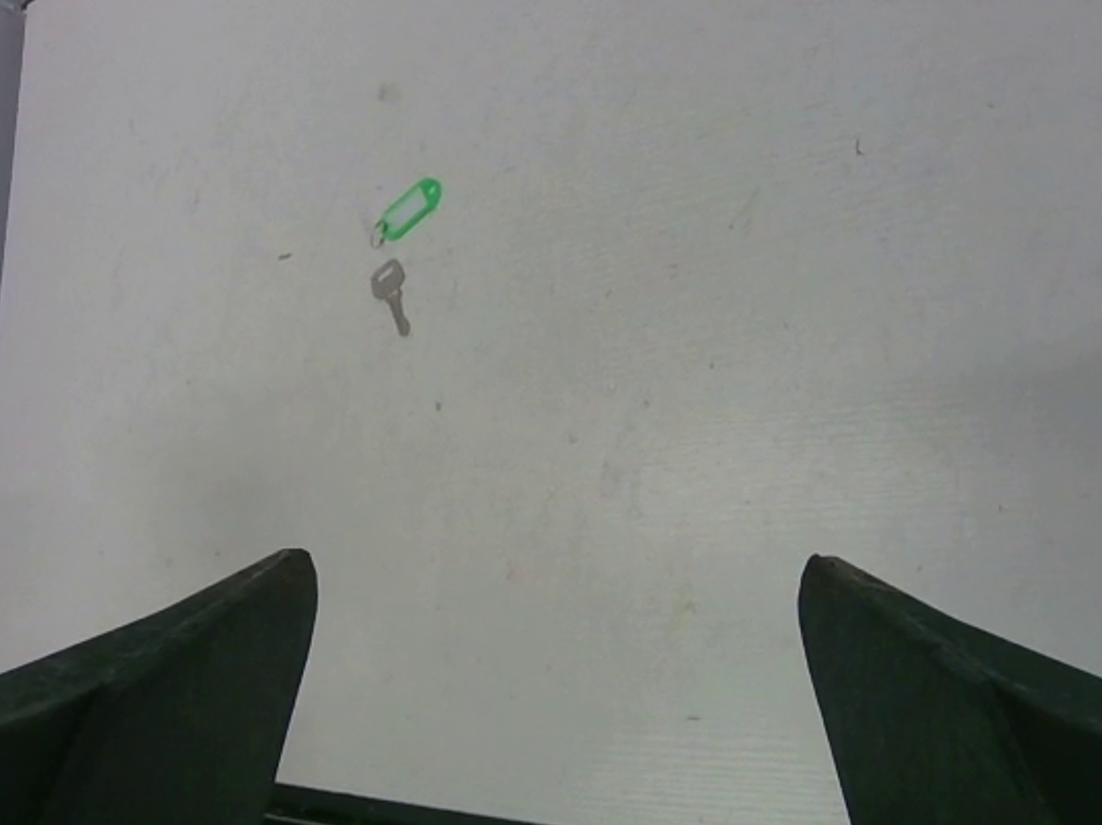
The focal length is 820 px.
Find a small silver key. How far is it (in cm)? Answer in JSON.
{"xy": [384, 283], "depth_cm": 50.5}
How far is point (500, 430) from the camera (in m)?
0.446
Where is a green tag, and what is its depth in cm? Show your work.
Pixel: (422, 196)
Opposite edges: (376, 238), (439, 184)
Size in the image = √((439 − 376)² + (238 − 184)²) = 83 px
Physical size ≈ 5.3 cm
Depth = focal length × physical size ÷ size in the image = 820 × 5.3 ÷ 83 = 52.4 cm
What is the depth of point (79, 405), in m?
0.667
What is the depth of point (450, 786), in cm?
43.2
